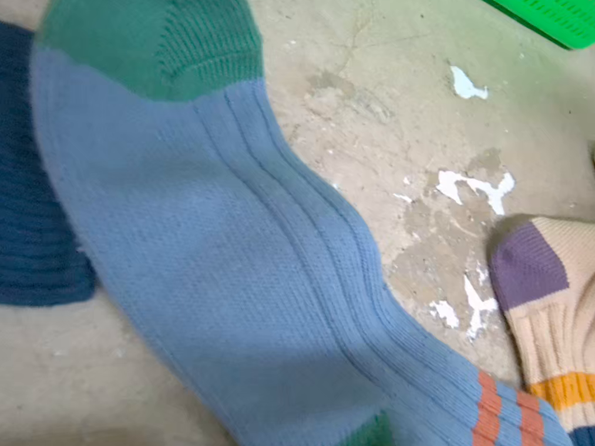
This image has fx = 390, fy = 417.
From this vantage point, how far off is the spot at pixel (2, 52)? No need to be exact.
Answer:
13 centimetres
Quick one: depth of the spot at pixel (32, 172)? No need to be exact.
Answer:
12 centimetres
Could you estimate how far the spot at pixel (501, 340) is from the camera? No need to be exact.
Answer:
16 centimetres
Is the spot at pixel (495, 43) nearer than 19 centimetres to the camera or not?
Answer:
No
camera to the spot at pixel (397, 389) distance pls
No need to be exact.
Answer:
13 centimetres
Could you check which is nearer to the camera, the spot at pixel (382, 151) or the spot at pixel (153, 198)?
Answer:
The spot at pixel (153, 198)
